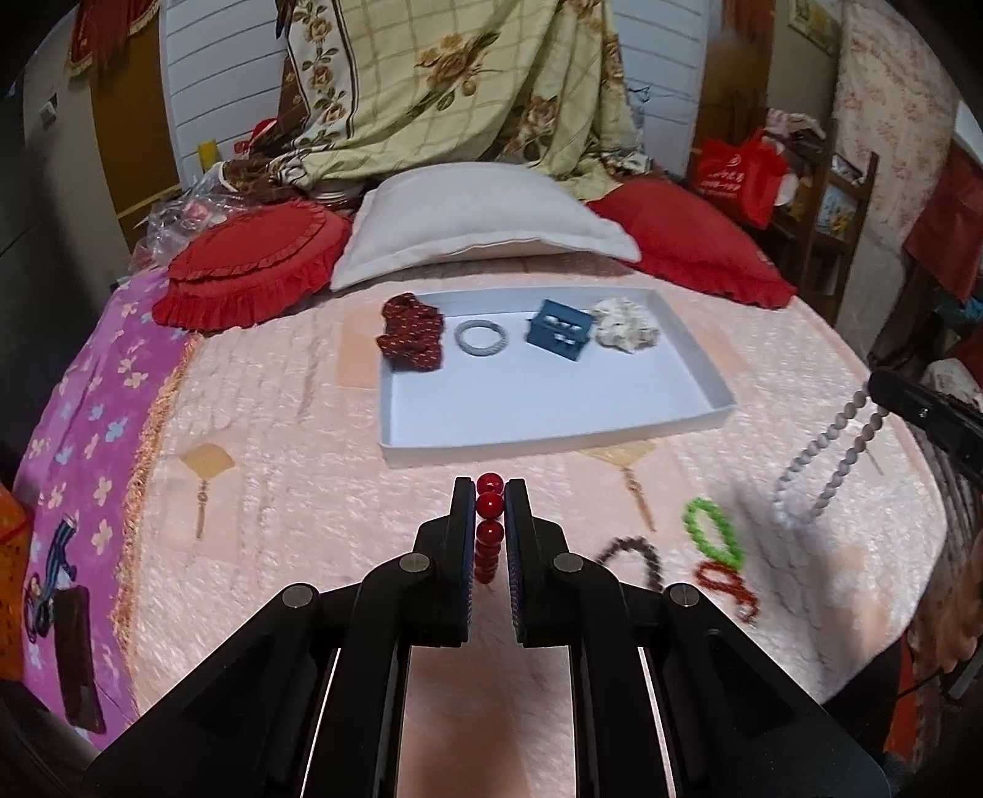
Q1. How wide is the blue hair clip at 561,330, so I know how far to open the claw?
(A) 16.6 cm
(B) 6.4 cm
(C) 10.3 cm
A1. (B) 6.4 cm

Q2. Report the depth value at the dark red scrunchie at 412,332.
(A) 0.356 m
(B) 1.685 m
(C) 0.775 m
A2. (A) 0.356 m

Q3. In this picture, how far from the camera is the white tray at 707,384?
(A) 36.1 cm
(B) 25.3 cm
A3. (A) 36.1 cm

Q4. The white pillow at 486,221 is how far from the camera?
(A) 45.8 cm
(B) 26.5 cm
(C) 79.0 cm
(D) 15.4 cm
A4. (A) 45.8 cm

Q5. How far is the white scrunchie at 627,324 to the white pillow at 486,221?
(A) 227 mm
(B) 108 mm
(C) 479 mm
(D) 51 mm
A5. (A) 227 mm

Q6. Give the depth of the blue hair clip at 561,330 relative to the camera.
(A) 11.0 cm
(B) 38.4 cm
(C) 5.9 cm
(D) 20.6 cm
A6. (B) 38.4 cm

